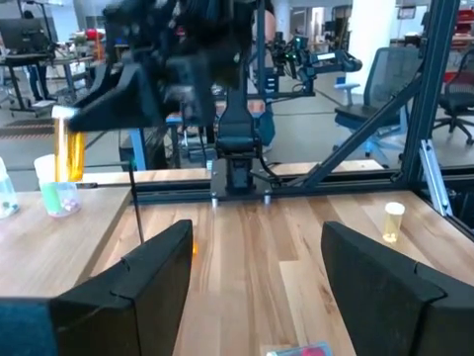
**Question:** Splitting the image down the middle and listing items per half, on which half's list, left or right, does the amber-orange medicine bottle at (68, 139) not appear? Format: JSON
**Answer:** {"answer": "right"}

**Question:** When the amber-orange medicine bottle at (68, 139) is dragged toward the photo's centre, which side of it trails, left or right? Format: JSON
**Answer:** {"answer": "left"}

